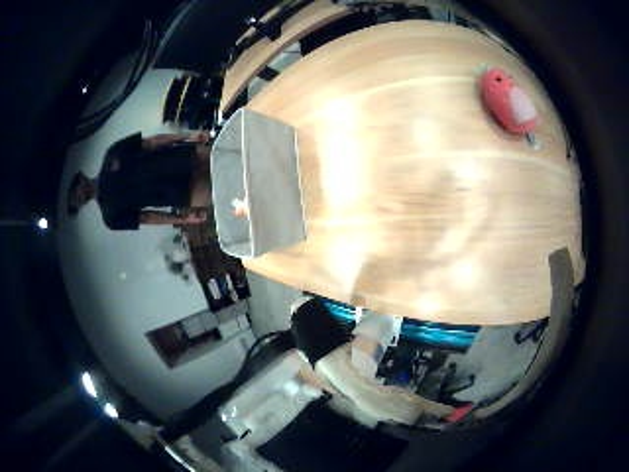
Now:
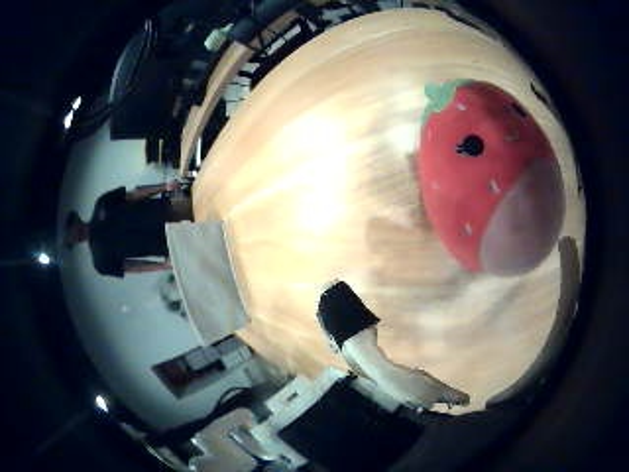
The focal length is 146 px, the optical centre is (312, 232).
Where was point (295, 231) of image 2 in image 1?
[404, 115]
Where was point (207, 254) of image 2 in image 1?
[279, 148]
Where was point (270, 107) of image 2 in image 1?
[371, 48]
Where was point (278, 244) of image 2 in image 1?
[382, 127]
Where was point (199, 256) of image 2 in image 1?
[271, 146]
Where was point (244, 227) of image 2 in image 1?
[333, 123]
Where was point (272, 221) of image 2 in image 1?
[377, 110]
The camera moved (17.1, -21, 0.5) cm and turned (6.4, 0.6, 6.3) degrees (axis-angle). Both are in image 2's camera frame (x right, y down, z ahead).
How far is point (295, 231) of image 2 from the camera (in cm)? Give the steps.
Same point in image 1: (404, 115)
Lens distortion: too large to triangulate
Depth by eye ≈ 21.7 cm
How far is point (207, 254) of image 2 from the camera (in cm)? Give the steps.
Same point in image 1: (279, 148)
Lens distortion: too large to triangulate
Depth by eye ≈ 32.7 cm
